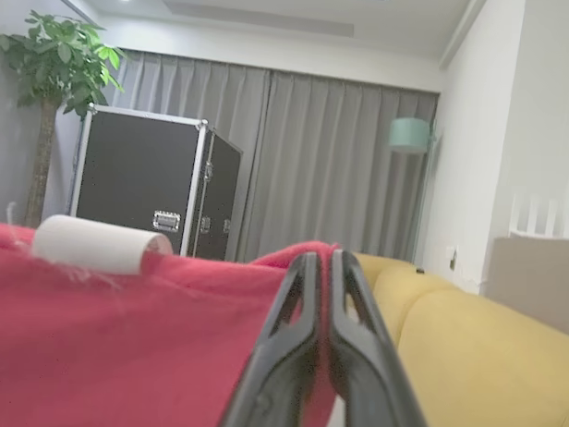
Operator: Please report the distance between the lens and the point at (291, 122). In m, please. Digits only.
Robot: 3.83
Operator: Is the camera closer to the point at (429, 388) than to the point at (469, 424)?
Robot: no
Operator: Let me know the depth of the point at (188, 174). In m, please. Digits only.
Robot: 2.71
